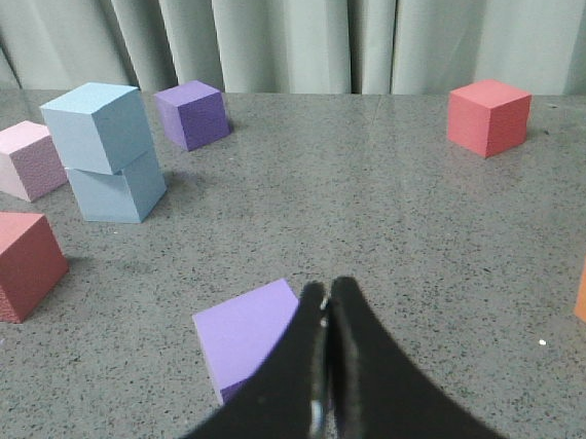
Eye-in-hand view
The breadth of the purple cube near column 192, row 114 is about 83 millimetres.
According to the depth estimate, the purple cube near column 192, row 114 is 601 millimetres from the camera.
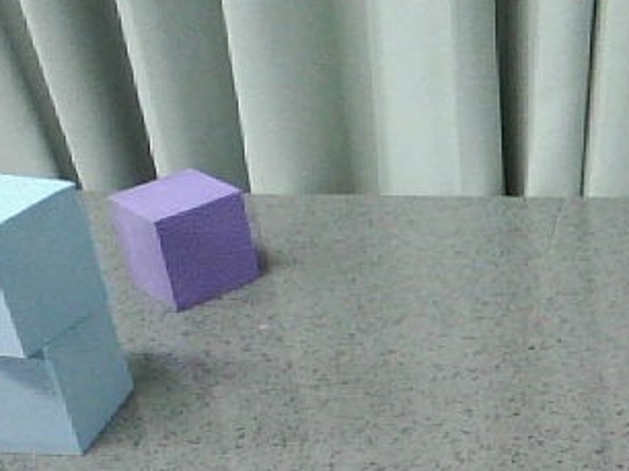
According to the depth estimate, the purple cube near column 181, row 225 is 596 millimetres from the camera.
